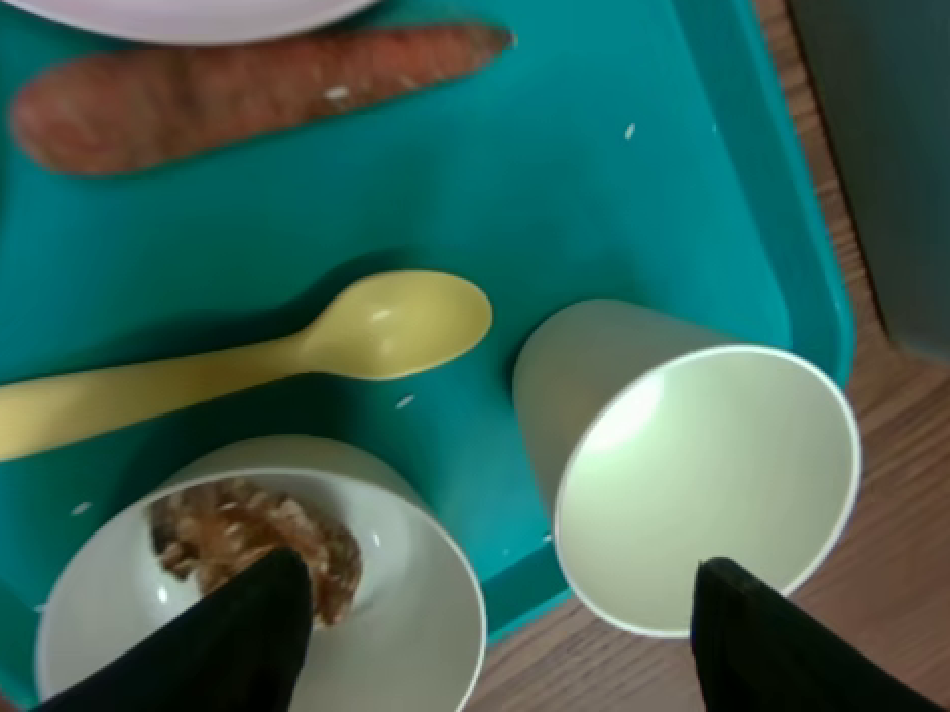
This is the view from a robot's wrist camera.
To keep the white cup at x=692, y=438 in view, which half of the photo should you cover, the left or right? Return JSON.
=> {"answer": "left"}
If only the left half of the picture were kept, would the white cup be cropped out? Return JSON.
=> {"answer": "yes"}
